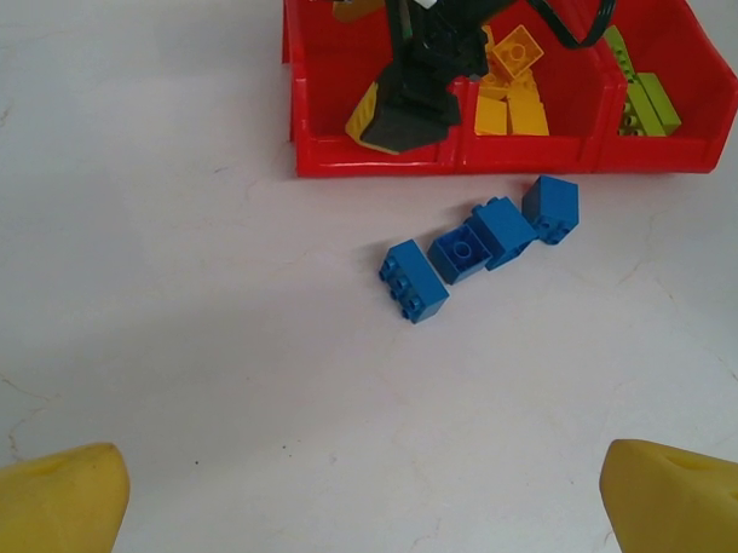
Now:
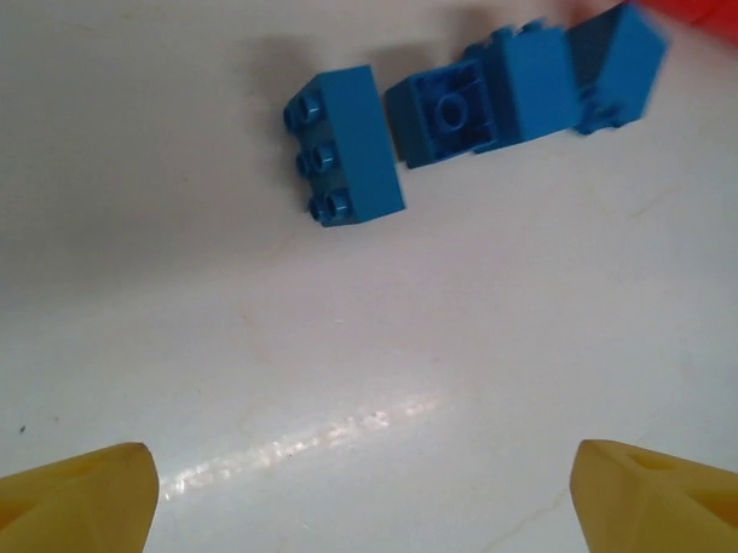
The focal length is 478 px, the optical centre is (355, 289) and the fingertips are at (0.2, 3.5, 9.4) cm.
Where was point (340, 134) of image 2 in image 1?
[407, 271]
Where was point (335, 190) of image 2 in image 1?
[412, 296]
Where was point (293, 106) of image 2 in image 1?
[383, 268]
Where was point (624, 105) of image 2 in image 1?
[565, 221]
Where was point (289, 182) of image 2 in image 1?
[390, 306]
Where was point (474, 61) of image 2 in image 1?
[466, 224]
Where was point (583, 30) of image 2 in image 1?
[528, 194]
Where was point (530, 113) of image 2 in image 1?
[506, 239]
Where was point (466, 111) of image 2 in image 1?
[470, 248]
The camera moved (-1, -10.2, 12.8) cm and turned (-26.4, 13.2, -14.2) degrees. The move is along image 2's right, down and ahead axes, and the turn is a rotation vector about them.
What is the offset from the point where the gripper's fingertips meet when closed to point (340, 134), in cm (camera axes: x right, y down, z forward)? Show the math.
Same point in image 1: (407, 271)
Lens distortion: small
Corrected for the turn = (407, 271) rotated by (26.4, -13.2, 14.2) degrees = (329, 32)
Shift in y = 32 − 134 = -102 px
Pixels from centre = 32 − 289 = -257 px
Depth = (focal length × move down − pixels from centre × move ahead) / shift = (478 × (-10.2) − (-257) × 12.8) / (-102) = (-4875.6 − (-3289.6)) / (-102) = -1586 / (-102) = 15.5 cm
Right of the camera = (x − centre x) × depth / focal length = (340 − 355) × 15.5 / 478 = -0.5 cm
Down from the camera = (y − centre y) × depth / focal length = (134 − 289) × 15.5 / 478 = -5.0 cm
From the fingertips = (right, down, depth) − fingertips = (-0.5, -5.0, 15.5) − (0.2, 3.5, 9.4) = (-0.7, -8.5, 6.1) cm
Would the fingertips close on that exact spot? no
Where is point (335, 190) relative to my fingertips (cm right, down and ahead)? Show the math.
Same point in image 1: (412, 296)
Lens distortion: small
Corrected for the turn = (412, 296) rotated by (26.4, -13.2, 14.2) degrees = (327, 63)
Shift in y = 63 − 190 = -127 px
Pixels from centre = 63 − 289 = -226 px
Depth = (focal length × move down − pixels from centre × move ahead) / shift = (478 × (-10.2) − (-226) × 12.8) / (-127) = (-4875.6 − (-2892.8)) / (-127) = -1982.8 / (-127) = 15.6 cm
Right of the camera = (x − centre x) × depth / focal length = (335 − 355) × 15.6 / 478 = -0.7 cm
Down from the camera = (y − centre y) × depth / focal length = (190 − 289) × 15.6 / 478 = -3.2 cm
From the fingertips = (right, down, depth) − fingertips = (-0.7, -3.2, 15.6) − (0.2, 3.5, 9.4) = (-0.9, -6.7, 6.2) cm
Would the fingertips close on that exact spot? no
